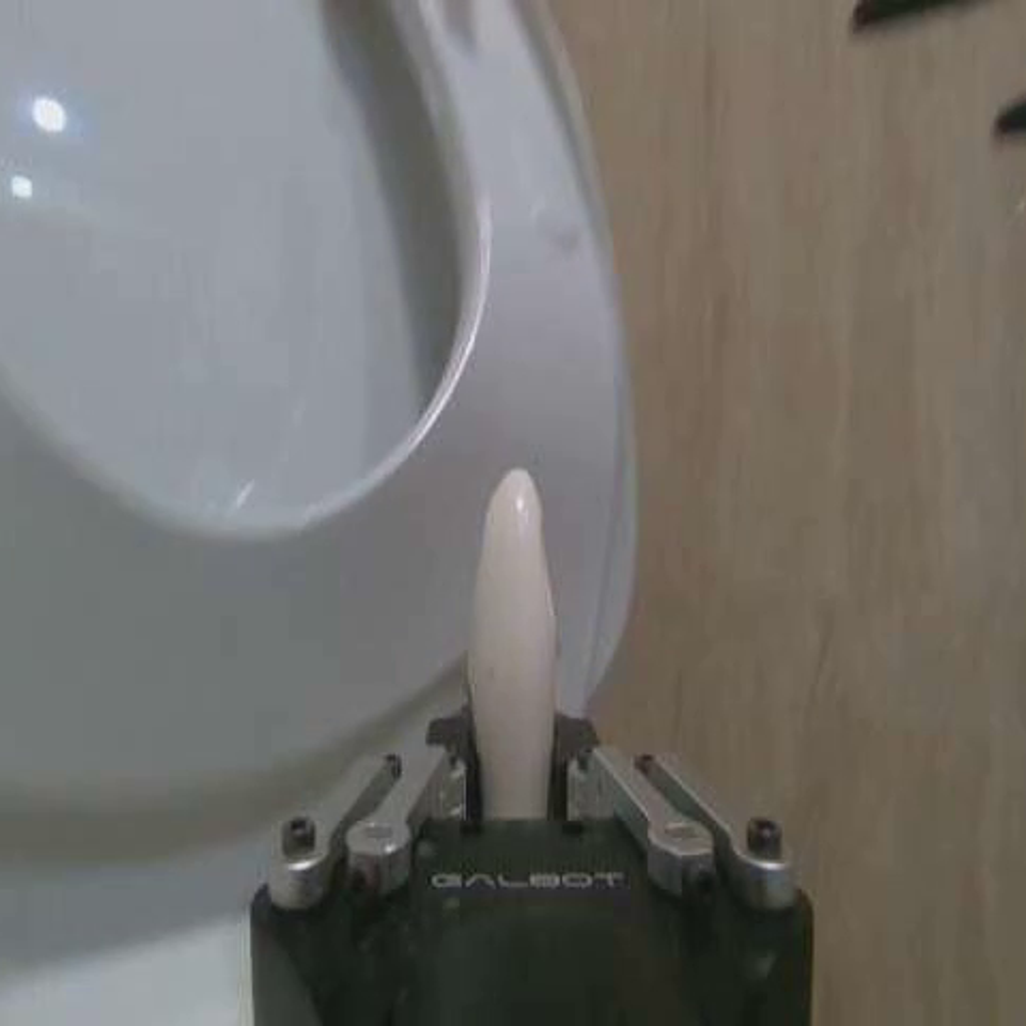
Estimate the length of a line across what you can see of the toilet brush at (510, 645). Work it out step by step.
Real span: about 2.2 cm
Endpoints: (471, 645), (556, 645)
Span in the image = 556 - 471 = 85 px
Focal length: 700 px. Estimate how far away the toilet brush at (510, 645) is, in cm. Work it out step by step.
Distance = focal length * real span / span in the image = 700 * 2.2 / 85 = 18.1 cm
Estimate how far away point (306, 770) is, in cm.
25.6
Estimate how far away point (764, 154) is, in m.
0.635
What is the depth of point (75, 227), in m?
0.246
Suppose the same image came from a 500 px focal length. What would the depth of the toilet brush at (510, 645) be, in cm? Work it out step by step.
Distance = focal length * real span / span in the image = 500 * 2.2 / 85 = 12.9 cm
